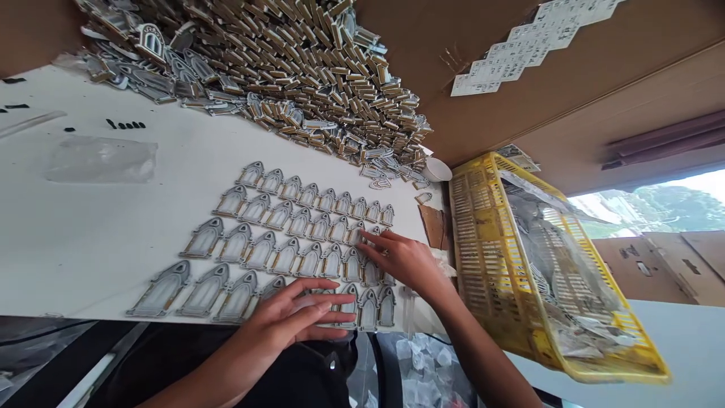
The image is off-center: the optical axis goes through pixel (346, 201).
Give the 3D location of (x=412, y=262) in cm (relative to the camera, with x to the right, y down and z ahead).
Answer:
(10.1, 12.3, 27.2)

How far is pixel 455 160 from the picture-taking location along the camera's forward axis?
59.8 centimetres

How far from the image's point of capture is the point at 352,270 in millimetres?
324

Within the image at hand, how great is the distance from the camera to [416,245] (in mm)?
297

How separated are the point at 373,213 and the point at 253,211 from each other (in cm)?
25.1

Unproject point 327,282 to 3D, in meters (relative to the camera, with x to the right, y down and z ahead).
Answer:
(-0.026, 0.146, 0.243)

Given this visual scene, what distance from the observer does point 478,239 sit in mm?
421

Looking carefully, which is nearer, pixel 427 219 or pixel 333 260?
pixel 333 260

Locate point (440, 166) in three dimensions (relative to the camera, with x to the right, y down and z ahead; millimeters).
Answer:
(310, -157, 586)

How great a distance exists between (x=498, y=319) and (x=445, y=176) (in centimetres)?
46.6

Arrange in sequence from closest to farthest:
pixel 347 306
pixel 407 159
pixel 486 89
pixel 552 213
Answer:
1. pixel 347 306
2. pixel 486 89
3. pixel 407 159
4. pixel 552 213

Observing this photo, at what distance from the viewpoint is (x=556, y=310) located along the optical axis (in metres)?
0.280

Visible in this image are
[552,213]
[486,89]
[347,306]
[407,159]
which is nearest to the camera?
[347,306]

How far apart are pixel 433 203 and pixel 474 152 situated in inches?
9.28

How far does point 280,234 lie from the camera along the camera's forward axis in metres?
0.299

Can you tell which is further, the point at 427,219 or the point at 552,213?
the point at 552,213

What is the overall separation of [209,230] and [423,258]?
328 mm

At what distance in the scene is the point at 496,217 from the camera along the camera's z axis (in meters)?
0.406

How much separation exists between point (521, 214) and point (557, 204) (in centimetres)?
16.3

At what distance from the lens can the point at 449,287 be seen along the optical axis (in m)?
0.265

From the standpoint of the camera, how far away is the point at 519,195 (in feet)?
2.260

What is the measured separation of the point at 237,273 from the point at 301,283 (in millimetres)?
94

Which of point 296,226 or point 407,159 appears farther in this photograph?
point 407,159
